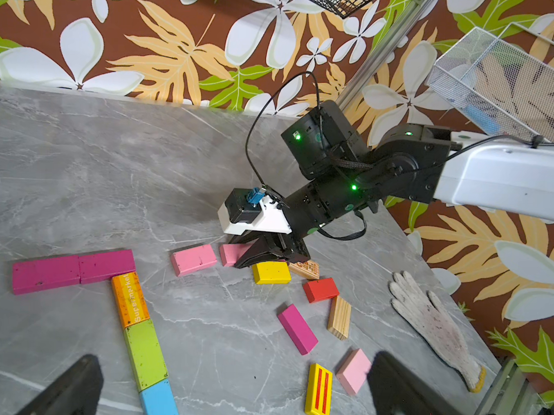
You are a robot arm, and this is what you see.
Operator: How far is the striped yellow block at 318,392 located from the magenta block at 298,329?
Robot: around 0.075 m
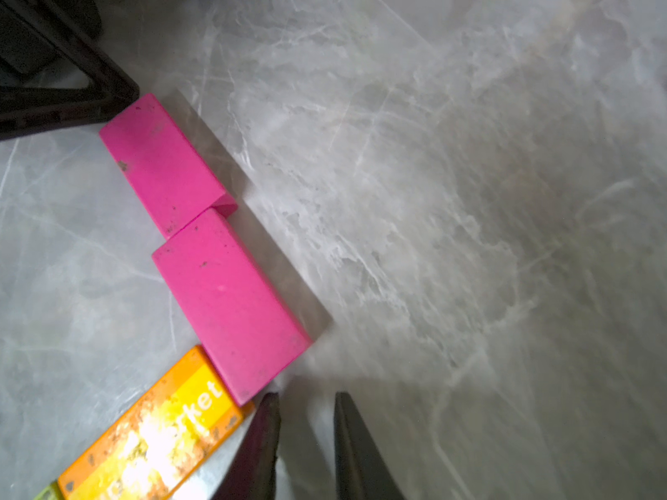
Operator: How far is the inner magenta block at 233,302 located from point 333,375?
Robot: around 0.044 m
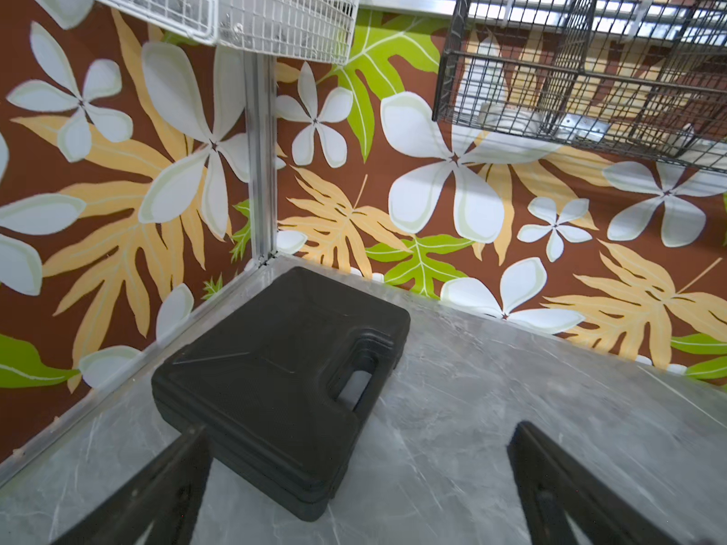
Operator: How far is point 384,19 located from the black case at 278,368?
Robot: around 0.435 m
